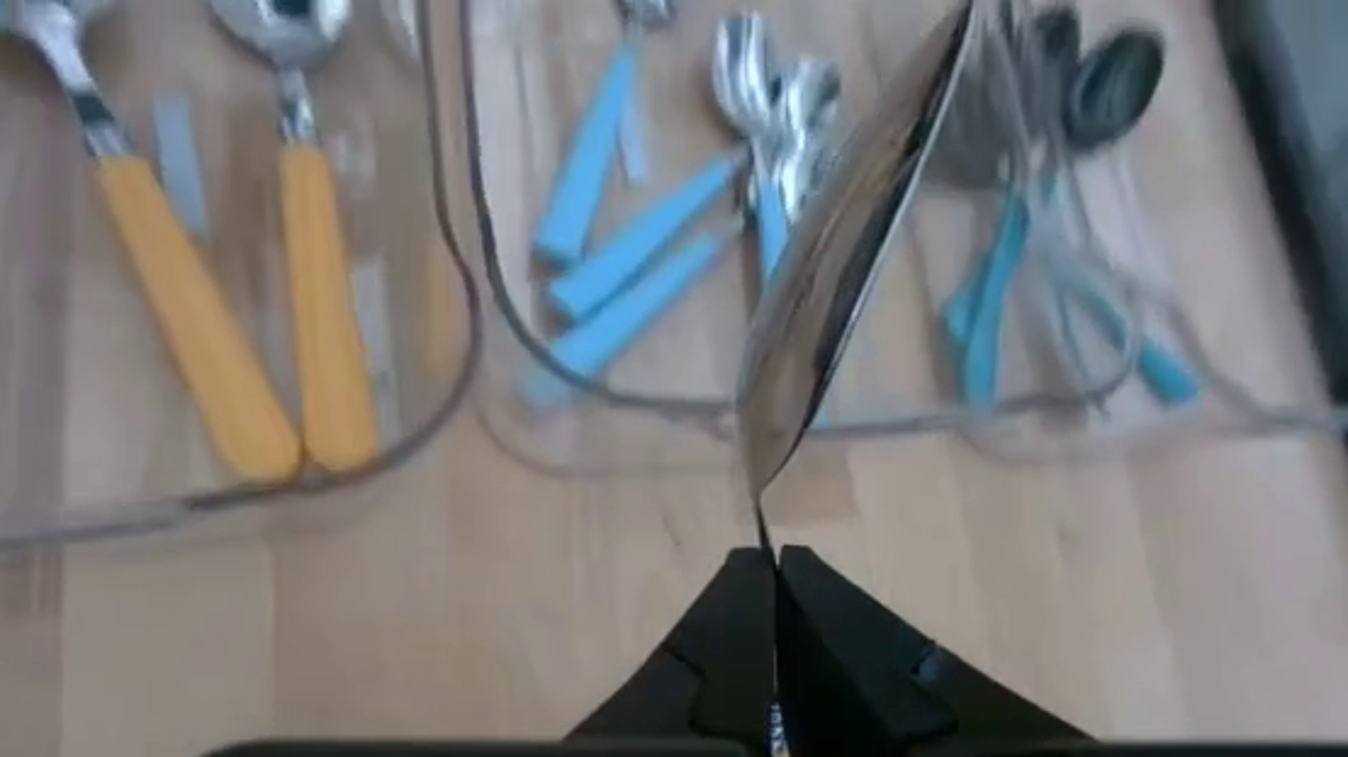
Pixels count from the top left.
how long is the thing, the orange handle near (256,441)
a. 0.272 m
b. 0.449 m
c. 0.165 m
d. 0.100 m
d.
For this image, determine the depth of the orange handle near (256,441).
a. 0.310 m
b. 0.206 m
b.
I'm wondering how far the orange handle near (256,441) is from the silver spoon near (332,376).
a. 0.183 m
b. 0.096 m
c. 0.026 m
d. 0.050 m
c.
